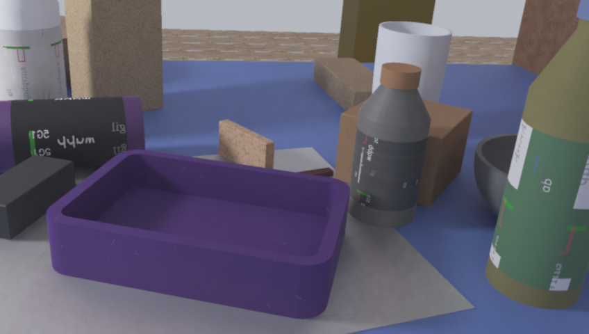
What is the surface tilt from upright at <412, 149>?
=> approximately 0°
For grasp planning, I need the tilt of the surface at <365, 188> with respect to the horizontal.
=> approximately 90°
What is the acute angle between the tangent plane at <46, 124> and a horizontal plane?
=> approximately 53°
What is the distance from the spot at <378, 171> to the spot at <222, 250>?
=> approximately 6.1 inches
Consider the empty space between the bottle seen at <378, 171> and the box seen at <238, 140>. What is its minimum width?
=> approximately 3.1 inches
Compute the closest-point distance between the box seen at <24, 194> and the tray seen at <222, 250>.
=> approximately 1.5 inches
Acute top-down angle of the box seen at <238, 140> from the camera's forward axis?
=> approximately 44°
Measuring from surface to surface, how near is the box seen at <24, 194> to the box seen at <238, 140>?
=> approximately 5.7 inches
